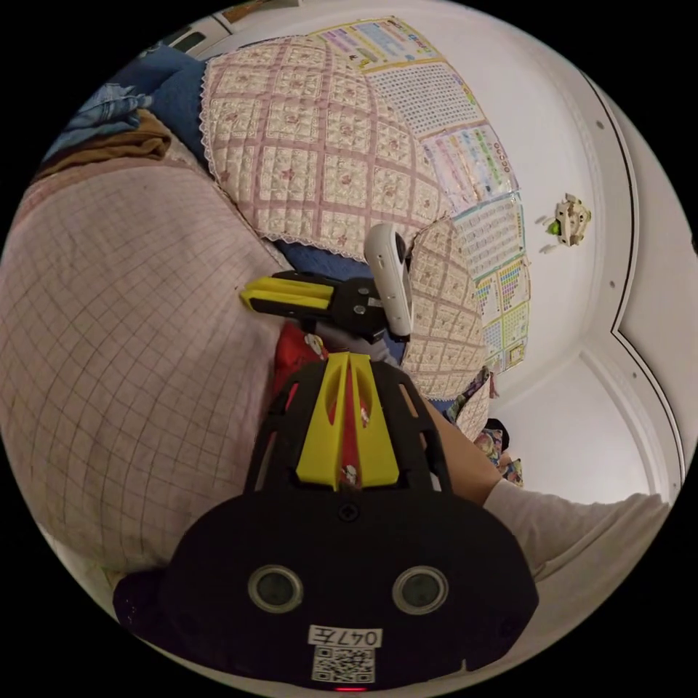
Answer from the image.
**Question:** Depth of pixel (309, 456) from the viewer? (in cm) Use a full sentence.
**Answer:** From where the picture was taken, pixel (309, 456) is about 7 centimeters away.

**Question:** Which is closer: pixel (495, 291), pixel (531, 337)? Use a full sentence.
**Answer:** Of pixel (495, 291) and pixel (531, 337), the camera is closer to pixel (495, 291).

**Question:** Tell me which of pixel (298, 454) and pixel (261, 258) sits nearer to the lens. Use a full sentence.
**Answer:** When pixel (298, 454) and pixel (261, 258) are compared by distance to the camera, the closer is pixel (298, 454).

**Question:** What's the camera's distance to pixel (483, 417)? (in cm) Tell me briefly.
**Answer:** In camera coordinates, pixel (483, 417) has a depth of 180 centimeters.

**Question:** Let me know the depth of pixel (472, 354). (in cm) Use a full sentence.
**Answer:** By my estimate, pixel (472, 354) is 115 centimeters from the camera.

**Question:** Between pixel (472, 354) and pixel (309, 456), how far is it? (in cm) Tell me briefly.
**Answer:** The 3D distance between pixel (309, 456) and pixel (472, 354) comes to 134 centimeters.

